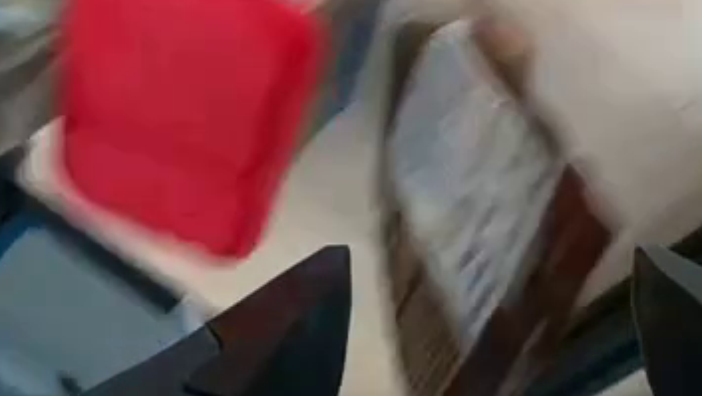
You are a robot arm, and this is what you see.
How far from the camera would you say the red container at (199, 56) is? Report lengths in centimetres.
That's 12.3 centimetres.
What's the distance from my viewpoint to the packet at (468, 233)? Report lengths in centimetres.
I'd say 11.7 centimetres.
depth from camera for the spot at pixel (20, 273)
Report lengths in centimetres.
29.8 centimetres from the camera.
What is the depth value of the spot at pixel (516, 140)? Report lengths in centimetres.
The camera is 11.8 centimetres from the spot at pixel (516, 140).
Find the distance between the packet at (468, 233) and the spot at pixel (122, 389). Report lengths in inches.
Roughly 2.7 inches.
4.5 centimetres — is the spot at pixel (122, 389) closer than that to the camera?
no
